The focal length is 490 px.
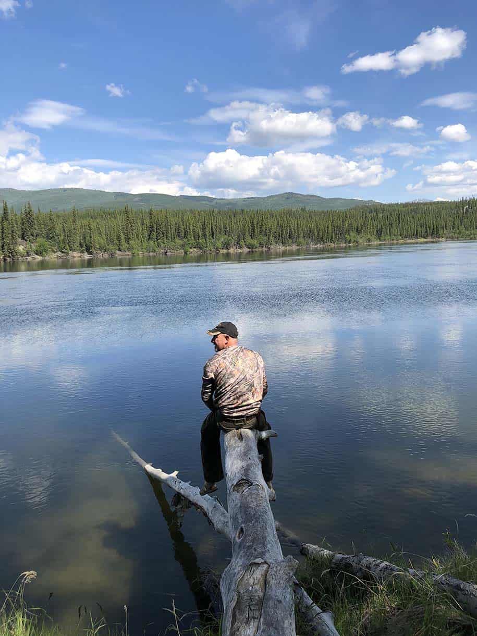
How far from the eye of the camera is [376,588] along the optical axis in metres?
5.22

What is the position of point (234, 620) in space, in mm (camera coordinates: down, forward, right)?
(2328, 3734, -32)

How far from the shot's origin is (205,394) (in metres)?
6.71

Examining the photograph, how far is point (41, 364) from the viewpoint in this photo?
18438mm

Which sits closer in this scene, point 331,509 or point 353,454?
point 331,509

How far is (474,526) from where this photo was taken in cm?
717

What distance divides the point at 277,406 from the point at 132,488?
4.83 metres

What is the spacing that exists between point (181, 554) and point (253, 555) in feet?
10.4

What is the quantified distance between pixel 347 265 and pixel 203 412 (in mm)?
59512

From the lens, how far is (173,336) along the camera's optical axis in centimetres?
2281

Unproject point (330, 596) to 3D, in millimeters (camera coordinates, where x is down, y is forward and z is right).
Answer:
(3031, 5281, 998)

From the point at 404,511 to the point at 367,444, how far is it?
8.56 feet

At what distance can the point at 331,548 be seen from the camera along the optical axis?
22.5ft

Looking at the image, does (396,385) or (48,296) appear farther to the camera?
(48,296)

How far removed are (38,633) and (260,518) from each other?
108 inches

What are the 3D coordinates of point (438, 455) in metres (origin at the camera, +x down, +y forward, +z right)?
(2.72, 9.61, 3.95)

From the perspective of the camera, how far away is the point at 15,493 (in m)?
8.89

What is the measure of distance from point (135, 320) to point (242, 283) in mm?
22312

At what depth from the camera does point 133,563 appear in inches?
273

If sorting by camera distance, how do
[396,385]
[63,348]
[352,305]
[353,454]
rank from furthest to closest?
1. [352,305]
2. [63,348]
3. [396,385]
4. [353,454]

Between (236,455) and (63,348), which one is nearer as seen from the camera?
(236,455)

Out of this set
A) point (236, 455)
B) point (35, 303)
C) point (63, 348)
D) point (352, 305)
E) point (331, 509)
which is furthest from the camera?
point (35, 303)

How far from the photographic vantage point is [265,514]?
16.4ft
